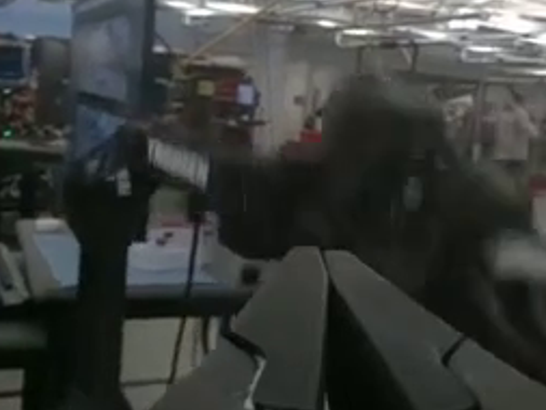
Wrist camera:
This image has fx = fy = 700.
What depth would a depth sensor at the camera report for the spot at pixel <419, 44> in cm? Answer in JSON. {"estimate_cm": 478.7}
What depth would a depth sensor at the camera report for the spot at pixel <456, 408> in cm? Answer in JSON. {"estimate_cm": 6.2}
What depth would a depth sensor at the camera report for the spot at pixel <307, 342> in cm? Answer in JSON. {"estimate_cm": 7.5}
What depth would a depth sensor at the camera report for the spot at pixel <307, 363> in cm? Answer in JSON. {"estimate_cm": 7.0}
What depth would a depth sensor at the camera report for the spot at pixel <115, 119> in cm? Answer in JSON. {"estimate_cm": 117.6}
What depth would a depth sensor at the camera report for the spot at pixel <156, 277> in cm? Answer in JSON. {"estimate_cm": 129.0}
